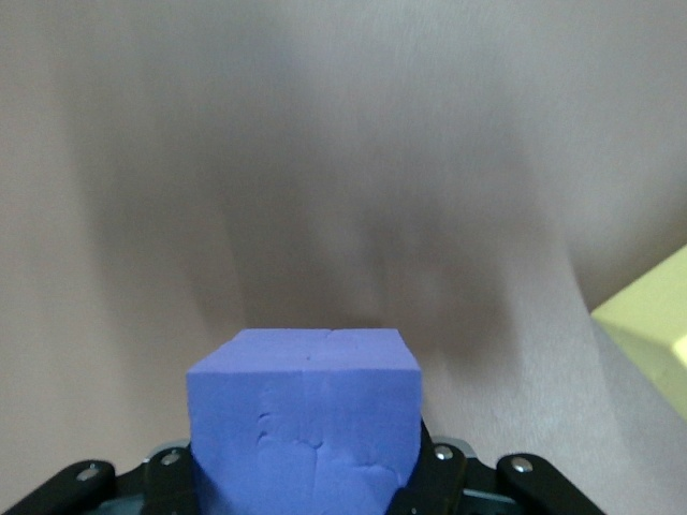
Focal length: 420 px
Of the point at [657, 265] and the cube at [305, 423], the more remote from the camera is the point at [657, 265].
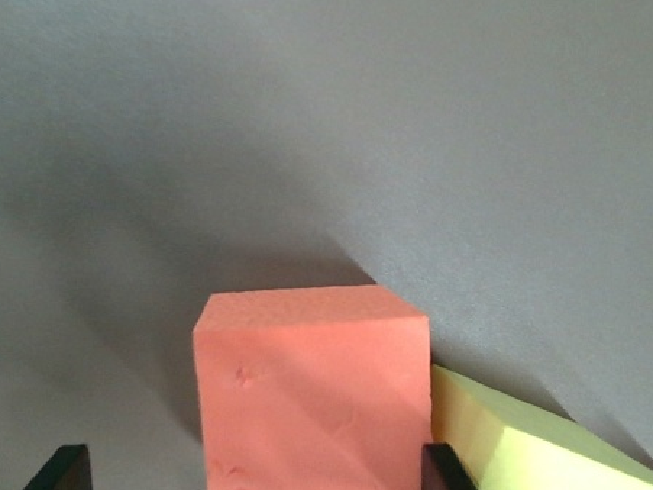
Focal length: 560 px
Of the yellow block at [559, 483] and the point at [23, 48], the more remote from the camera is the point at [23, 48].
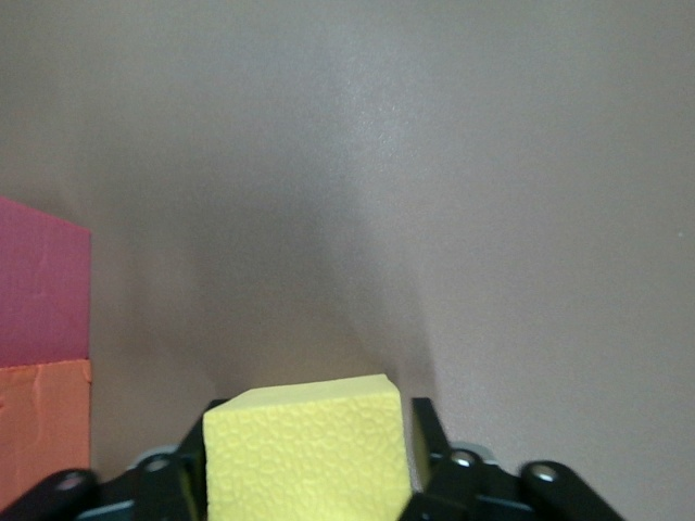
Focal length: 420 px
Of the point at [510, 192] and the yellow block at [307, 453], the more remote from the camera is the point at [510, 192].
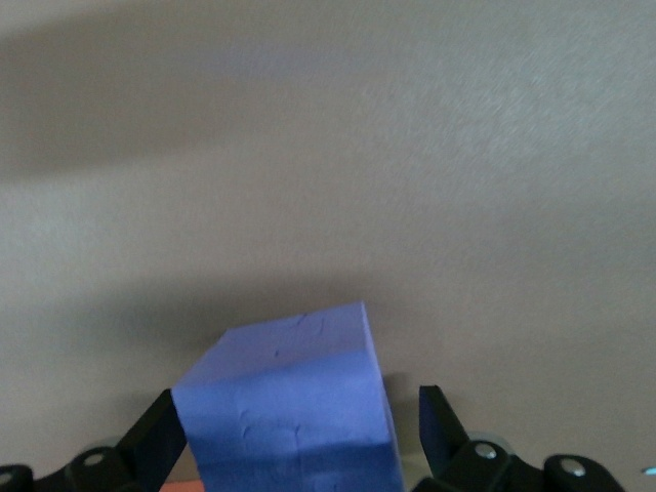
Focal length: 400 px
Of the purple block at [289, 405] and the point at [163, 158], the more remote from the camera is the point at [163, 158].
